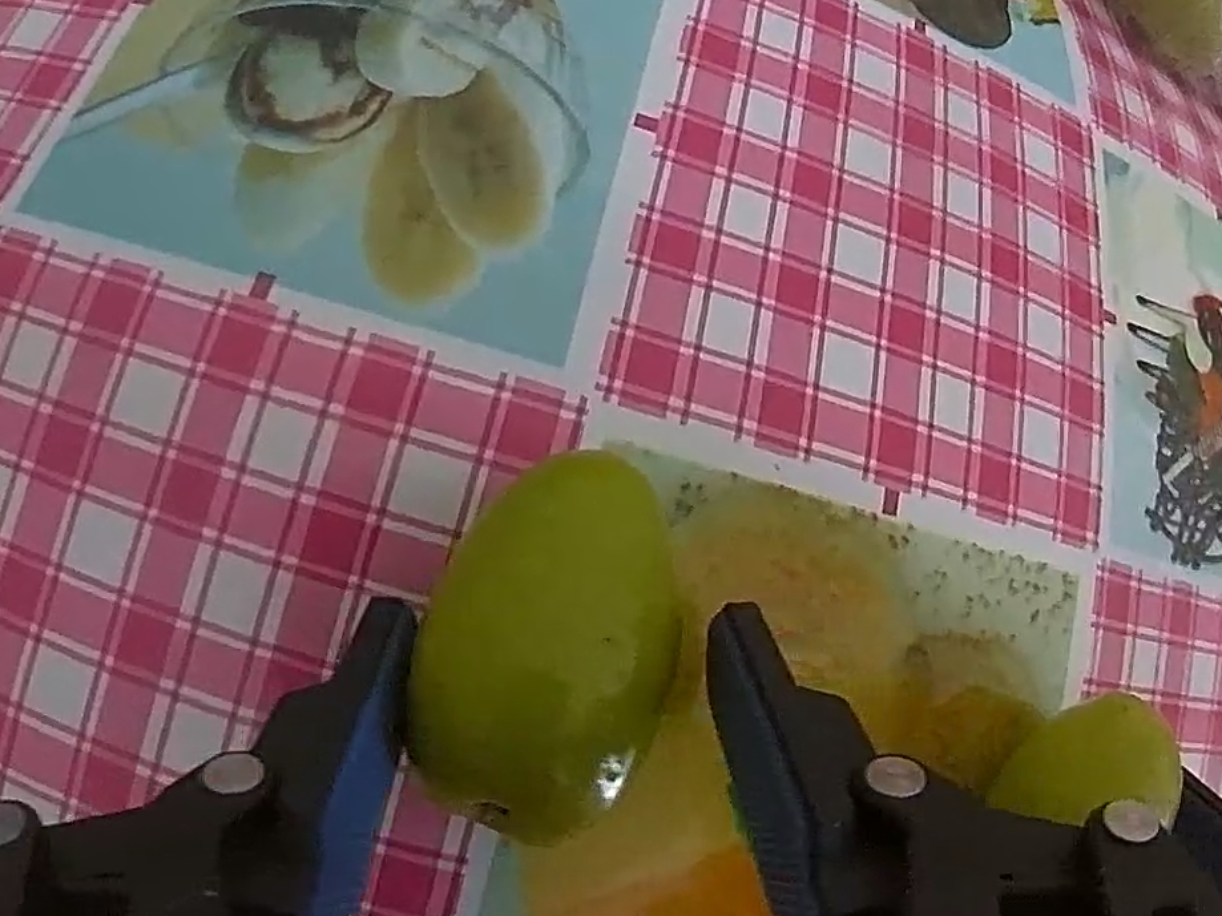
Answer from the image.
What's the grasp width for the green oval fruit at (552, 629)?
around 3.4 centimetres

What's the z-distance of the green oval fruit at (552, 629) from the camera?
around 10.1 centimetres

